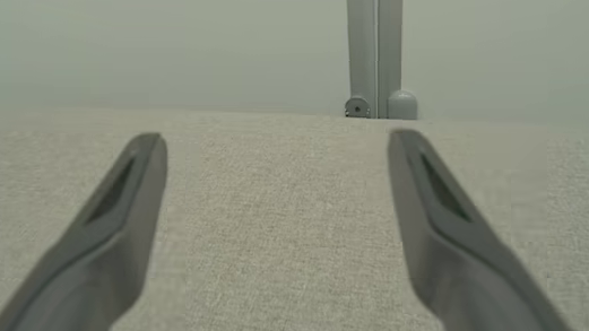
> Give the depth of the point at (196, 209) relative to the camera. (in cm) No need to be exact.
~34 centimetres
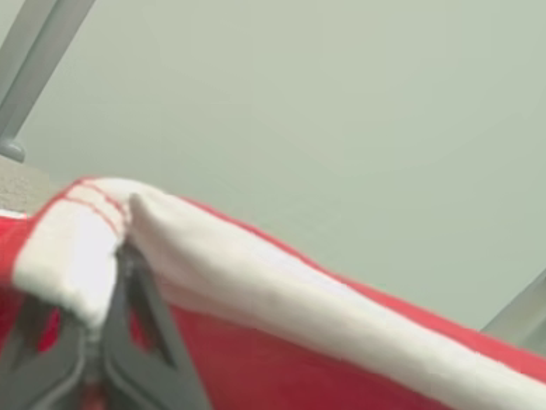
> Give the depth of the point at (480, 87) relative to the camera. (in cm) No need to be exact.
~103 centimetres
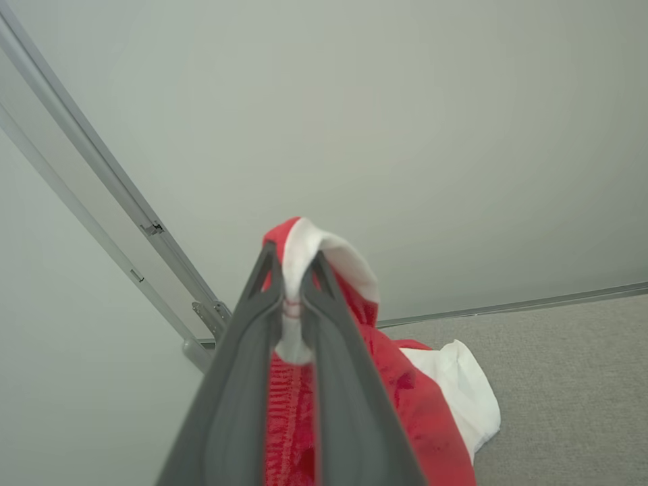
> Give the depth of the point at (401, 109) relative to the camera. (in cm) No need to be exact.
~49 centimetres
